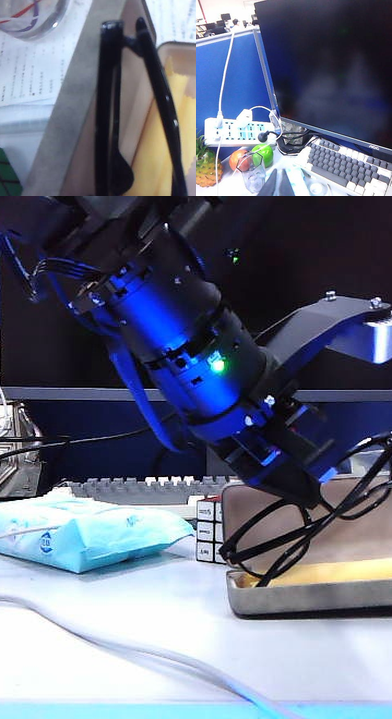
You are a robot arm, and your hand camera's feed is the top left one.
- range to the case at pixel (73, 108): 114 mm
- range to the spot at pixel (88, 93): 113 mm
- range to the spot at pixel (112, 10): 124 mm
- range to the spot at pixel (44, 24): 223 mm
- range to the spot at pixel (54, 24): 230 mm
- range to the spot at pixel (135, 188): 153 mm
